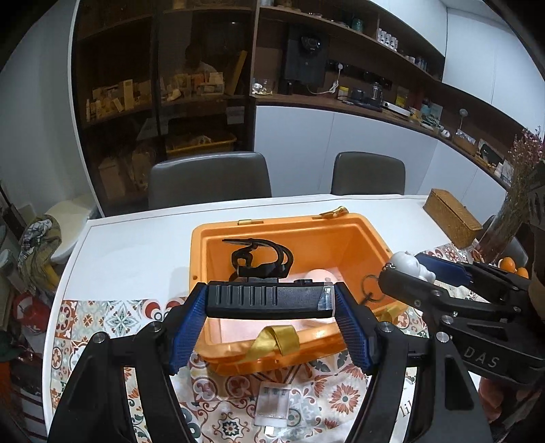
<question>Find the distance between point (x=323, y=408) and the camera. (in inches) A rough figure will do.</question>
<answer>9in</answer>
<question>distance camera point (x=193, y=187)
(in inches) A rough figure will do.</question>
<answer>23in</answer>
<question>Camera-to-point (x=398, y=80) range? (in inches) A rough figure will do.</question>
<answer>47in</answer>
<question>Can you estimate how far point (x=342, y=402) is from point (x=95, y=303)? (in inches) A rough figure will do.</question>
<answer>20in</answer>
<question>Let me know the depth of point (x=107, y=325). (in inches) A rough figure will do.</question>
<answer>11in</answer>
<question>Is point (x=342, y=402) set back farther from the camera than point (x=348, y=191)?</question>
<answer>no</answer>
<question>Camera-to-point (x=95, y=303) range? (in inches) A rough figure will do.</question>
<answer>12in</answer>
